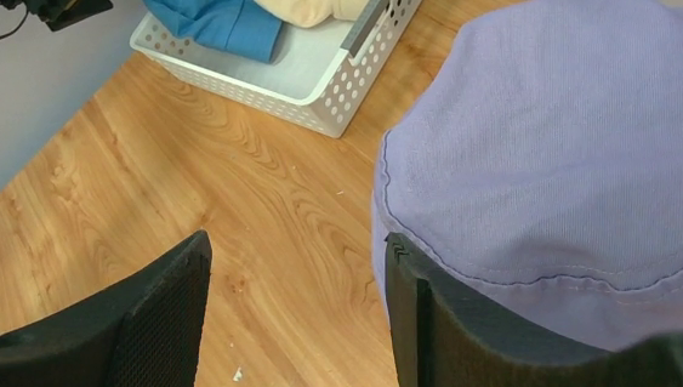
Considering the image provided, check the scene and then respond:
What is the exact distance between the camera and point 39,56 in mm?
681

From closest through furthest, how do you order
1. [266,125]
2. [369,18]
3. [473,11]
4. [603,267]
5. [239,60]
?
1. [603,267]
2. [369,18]
3. [473,11]
4. [266,125]
5. [239,60]

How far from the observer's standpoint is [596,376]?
0.044 m

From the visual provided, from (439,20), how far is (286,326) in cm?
34.5

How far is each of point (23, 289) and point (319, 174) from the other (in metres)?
0.408

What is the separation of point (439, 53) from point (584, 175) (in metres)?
0.376

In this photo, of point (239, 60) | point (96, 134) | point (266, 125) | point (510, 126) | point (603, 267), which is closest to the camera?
point (603, 267)

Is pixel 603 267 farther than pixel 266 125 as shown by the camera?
No

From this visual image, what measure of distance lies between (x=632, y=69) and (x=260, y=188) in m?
0.411

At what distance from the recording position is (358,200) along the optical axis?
1.625ft

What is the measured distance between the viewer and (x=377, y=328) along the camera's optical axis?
44.0 centimetres

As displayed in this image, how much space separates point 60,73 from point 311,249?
48.2 centimetres

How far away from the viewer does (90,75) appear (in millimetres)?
738

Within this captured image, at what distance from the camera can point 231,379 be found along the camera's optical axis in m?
0.473

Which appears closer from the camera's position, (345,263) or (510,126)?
(510,126)

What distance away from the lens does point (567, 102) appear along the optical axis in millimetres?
189

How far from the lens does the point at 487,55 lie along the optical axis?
20.9cm

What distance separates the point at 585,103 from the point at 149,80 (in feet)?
2.062

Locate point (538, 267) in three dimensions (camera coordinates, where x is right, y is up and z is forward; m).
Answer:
(0.067, -0.025, 0.181)

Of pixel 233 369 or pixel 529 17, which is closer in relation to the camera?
pixel 529 17

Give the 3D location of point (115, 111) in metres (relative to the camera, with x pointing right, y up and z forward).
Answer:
(-0.309, 0.113, 0.696)

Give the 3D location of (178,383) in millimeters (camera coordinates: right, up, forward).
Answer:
(-36, -42, 114)

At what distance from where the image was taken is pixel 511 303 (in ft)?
0.622
